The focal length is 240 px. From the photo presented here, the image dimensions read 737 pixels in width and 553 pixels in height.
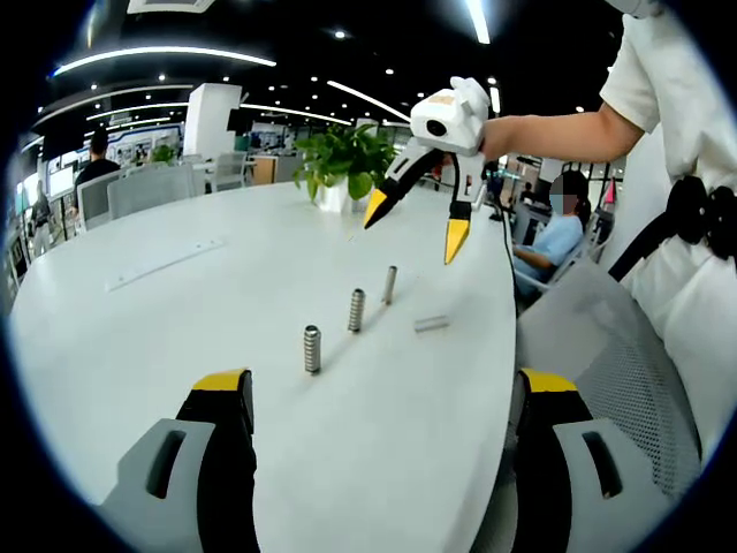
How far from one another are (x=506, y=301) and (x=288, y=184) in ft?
3.789

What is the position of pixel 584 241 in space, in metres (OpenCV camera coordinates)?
(1.006, -0.135, 0.871)

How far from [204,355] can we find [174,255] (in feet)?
1.002

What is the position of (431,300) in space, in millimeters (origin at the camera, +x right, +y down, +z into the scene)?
(84, 50, 384)

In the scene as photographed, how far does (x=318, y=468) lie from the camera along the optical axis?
13.6cm

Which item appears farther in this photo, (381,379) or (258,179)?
(258,179)

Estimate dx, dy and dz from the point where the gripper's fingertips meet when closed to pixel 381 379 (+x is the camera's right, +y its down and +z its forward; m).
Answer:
(-0.001, 0.055, 0.116)

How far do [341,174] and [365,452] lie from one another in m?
0.702

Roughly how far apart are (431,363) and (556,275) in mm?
1033

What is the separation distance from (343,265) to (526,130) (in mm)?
375

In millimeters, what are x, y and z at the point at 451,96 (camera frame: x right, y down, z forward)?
(74, -174, 192)

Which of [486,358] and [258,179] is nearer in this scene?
[486,358]

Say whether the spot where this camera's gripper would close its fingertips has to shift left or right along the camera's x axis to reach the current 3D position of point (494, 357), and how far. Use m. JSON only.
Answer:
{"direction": "right", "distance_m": 0.148}

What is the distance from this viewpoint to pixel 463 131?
20.4cm

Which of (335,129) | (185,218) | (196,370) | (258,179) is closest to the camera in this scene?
(196,370)

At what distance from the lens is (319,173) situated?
701 mm

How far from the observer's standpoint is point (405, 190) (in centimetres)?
28.0

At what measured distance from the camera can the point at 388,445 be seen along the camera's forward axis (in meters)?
0.165

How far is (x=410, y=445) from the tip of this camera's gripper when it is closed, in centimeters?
10.8

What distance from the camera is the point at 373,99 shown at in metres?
4.997

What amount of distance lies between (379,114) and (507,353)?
6748 millimetres

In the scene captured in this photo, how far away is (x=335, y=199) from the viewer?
74.8 centimetres

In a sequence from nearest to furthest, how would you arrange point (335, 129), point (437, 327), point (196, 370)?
1. point (196, 370)
2. point (437, 327)
3. point (335, 129)

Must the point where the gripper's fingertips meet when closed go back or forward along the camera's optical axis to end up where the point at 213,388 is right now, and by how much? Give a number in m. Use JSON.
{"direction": "back", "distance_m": 0.044}

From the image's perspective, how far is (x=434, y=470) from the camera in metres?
0.144

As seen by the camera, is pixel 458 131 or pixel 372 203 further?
pixel 372 203

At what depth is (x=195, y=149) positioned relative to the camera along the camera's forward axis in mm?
3587
